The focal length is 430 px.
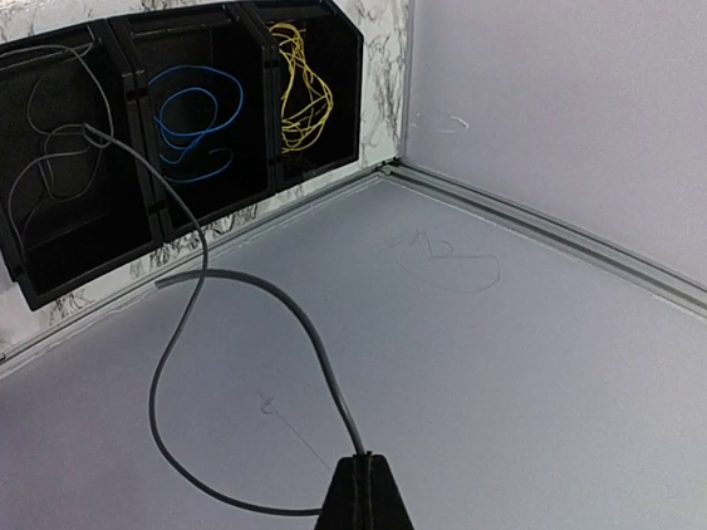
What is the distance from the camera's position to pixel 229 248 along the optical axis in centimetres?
54.2

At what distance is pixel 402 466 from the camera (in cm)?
31.9

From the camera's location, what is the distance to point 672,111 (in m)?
0.407

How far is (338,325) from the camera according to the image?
44.5cm

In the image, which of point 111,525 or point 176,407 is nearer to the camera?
point 111,525

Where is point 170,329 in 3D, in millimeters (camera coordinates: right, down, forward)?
(-192, 68, 424)

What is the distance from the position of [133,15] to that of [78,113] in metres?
0.091

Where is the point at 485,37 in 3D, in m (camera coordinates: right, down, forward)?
(0.183, -0.317, 0.527)

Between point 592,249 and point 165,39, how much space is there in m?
0.574

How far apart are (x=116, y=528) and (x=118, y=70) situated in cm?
33.1

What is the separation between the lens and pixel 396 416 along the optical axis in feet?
1.174

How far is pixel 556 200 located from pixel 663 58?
0.255 m

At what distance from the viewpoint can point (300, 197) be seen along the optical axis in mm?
555

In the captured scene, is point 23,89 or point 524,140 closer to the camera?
point 23,89

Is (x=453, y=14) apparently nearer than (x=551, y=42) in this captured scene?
No

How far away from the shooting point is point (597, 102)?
0.470 meters

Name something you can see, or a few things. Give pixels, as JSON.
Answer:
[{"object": "grey cable", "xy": [175, 335]}, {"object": "yellow cable", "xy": [300, 89]}]

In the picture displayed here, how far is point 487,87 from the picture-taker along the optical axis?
22.18 inches
